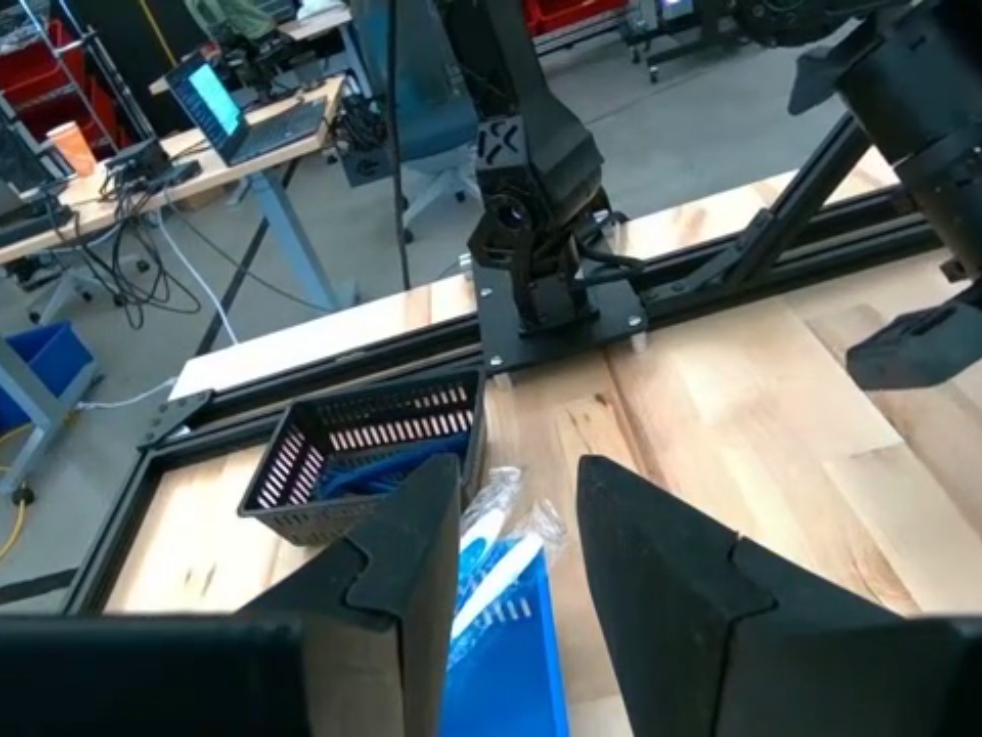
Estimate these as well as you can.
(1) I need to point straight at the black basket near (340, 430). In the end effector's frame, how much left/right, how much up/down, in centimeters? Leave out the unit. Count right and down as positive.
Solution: [-10.4, 15.8]
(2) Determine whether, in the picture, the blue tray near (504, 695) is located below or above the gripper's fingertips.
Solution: below
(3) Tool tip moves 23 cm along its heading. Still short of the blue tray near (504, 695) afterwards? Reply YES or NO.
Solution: NO
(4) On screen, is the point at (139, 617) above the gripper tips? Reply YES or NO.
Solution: NO
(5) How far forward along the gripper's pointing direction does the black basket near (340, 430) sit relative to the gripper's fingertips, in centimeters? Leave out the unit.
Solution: 36.4
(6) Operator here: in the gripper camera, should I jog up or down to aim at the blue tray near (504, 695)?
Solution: down
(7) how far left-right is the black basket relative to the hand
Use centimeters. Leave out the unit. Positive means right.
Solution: -10.4
